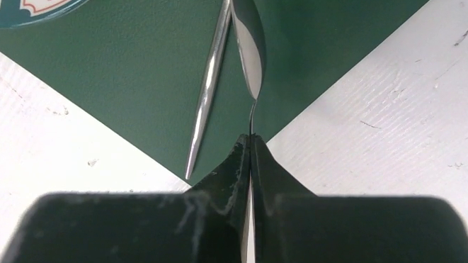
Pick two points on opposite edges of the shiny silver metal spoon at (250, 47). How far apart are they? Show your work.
Real size: about 1.2 cm
Endpoints: (238, 49), (264, 45)
Size in pixels = sqrt((264 - 238)^2 + (49 - 45)^2) = 26 px
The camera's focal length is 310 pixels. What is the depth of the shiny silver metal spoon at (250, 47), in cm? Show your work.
Depth = focal length * real size / size in pixels = 310 * 1.2 / 26 = 14.3 cm
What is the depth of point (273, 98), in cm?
18.8
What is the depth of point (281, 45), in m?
0.172
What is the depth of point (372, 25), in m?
0.162
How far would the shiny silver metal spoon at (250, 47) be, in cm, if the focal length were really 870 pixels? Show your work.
Depth = focal length * real size / size in pixels = 870 * 1.2 / 26 = 40.2 cm
